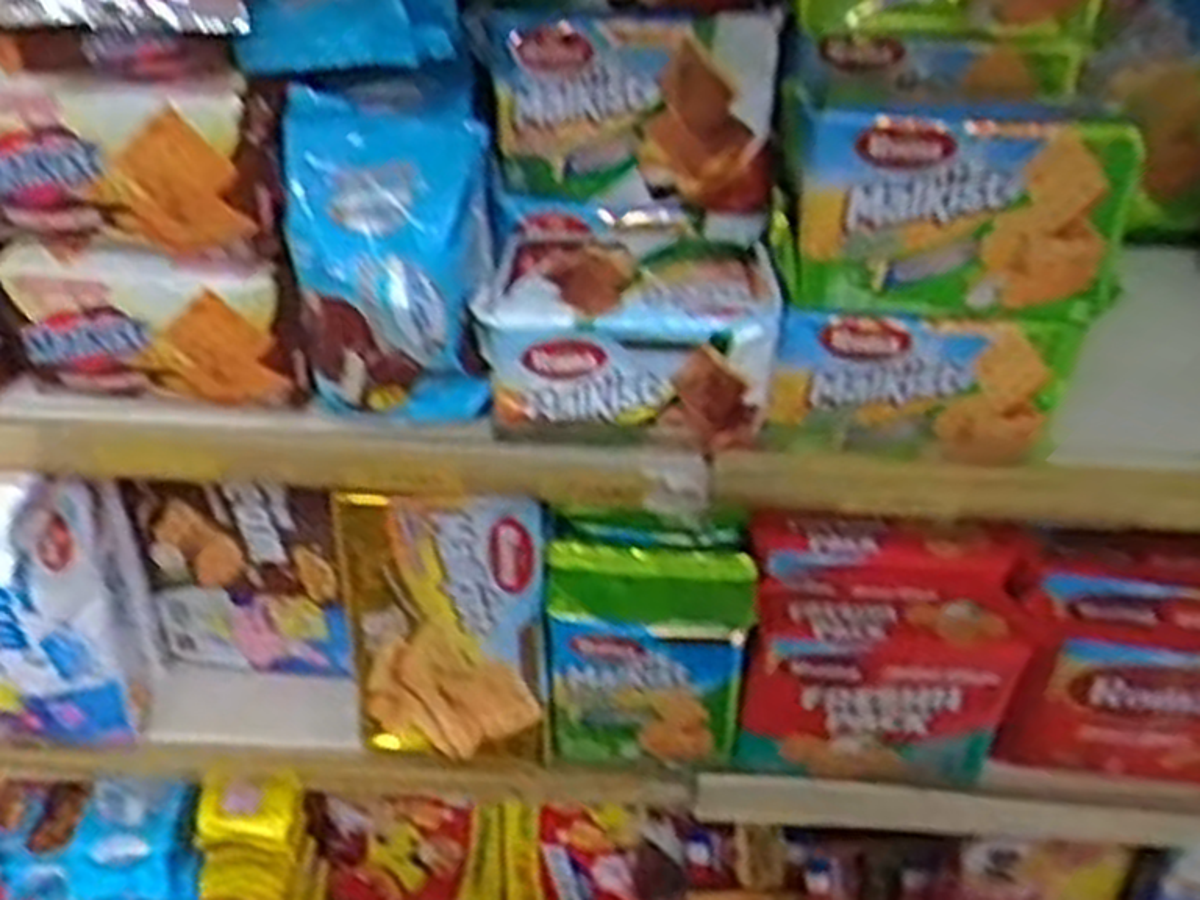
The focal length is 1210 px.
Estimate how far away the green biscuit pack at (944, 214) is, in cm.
46.8
